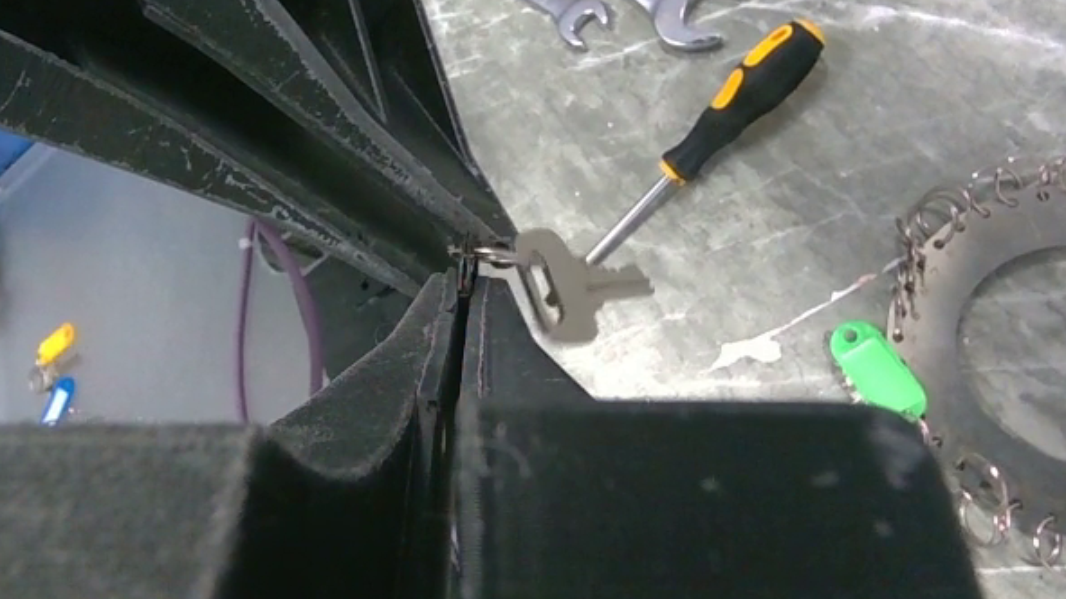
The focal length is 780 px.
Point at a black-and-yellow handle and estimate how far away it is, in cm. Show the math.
Pixel: (778, 64)
Opposite edges: (666, 176), (816, 27)
Size in pixels = √((816 - 666)² + (176 - 27)²) = 211 px
Physical size ≈ 10.3 cm
Distance = focal length · physical size / size in pixels = 780 · 10.3 / 211 = 38.1 cm
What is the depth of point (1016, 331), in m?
0.326
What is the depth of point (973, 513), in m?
0.314
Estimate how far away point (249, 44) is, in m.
0.145
